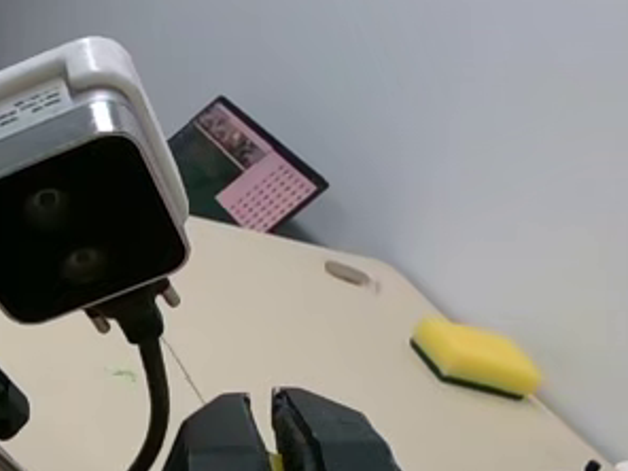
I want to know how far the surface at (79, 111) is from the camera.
141 millimeters

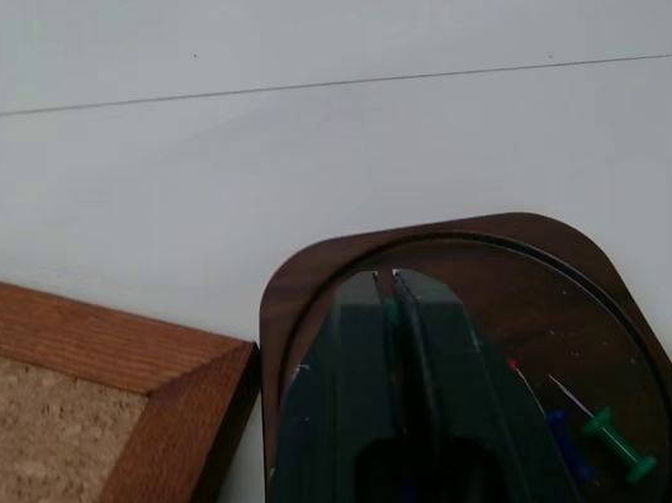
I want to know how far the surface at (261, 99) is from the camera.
209 millimeters

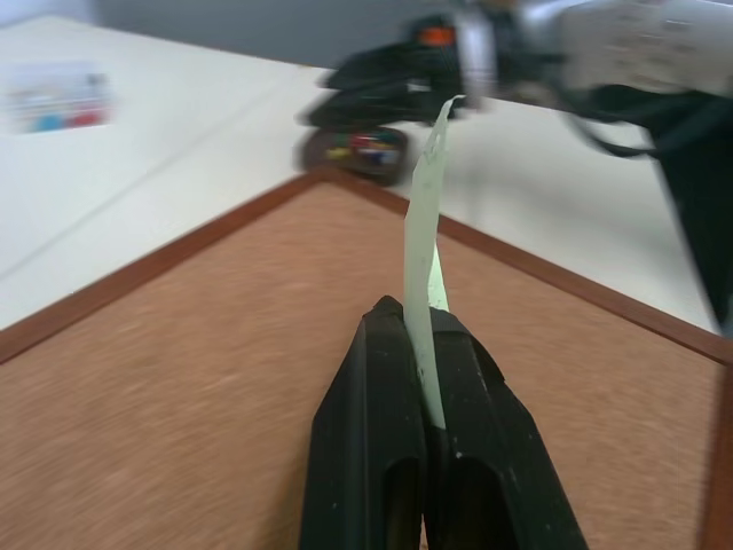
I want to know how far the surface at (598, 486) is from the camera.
171 millimeters

